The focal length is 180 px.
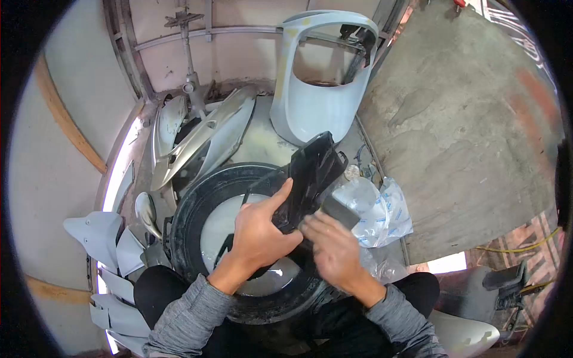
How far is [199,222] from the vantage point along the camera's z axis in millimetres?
541

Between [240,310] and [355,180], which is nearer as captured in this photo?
[240,310]

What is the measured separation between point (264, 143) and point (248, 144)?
0.257 ft

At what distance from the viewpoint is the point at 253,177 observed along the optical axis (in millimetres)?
593

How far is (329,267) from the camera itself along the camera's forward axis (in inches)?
10.27

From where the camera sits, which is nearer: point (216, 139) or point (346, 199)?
point (216, 139)

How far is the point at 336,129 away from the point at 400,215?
0.471 meters

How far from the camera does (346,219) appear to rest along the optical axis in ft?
0.976

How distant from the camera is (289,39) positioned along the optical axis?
503mm

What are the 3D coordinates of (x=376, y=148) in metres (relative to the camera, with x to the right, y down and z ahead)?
(0.472, -0.198, 0.916)

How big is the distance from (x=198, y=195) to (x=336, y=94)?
2.264 ft

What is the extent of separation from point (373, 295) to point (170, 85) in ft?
4.303

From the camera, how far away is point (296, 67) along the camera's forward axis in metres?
0.953

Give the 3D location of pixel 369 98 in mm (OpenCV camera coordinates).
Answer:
(462, -502, 904)

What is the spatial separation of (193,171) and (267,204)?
1.945 feet

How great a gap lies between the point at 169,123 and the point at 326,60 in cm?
92.1

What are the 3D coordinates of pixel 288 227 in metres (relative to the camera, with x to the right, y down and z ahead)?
(-0.002, 0.063, 0.268)

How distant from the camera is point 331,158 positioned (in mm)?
357

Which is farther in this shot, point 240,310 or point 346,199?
point 346,199

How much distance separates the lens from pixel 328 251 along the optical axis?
268 mm

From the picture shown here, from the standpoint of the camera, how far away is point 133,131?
796 mm
